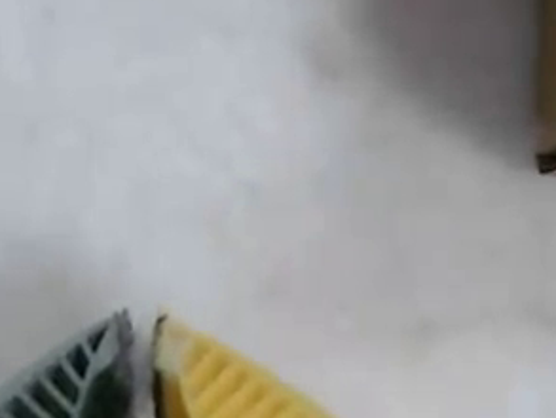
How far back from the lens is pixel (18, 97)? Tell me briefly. 15.1 centimetres.
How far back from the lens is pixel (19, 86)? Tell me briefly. 15.1 centimetres.
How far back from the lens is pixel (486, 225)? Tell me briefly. 15.9 centimetres.
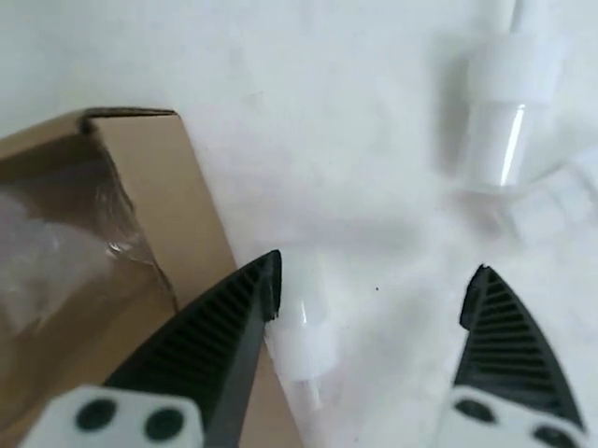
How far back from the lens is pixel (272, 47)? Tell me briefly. 14.2 centimetres.
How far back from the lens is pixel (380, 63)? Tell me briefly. 13.6 centimetres.
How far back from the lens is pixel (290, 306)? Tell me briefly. 16.2 centimetres.
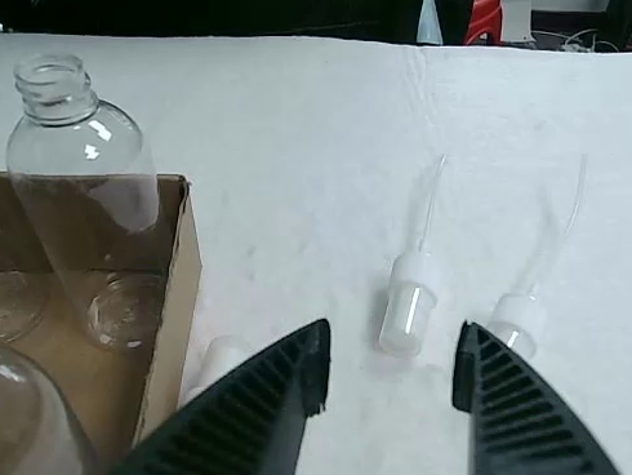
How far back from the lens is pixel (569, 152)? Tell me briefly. 35.7 centimetres.
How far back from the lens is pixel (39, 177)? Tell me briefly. 18.2 centimetres.
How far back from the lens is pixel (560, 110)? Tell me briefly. 39.2 centimetres.
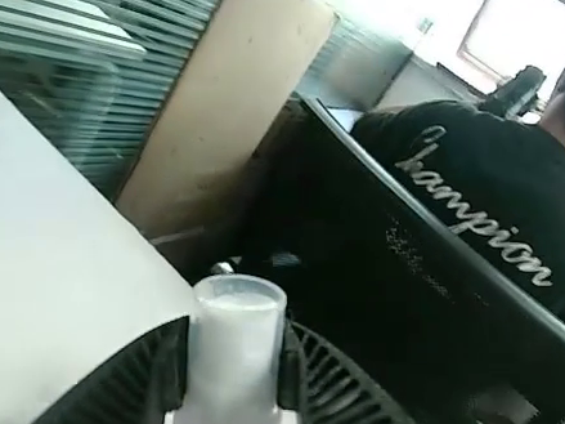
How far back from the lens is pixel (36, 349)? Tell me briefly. 42.6 centimetres.
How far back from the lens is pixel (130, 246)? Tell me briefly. 61.4 centimetres.
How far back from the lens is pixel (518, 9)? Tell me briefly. 200.4 centimetres.
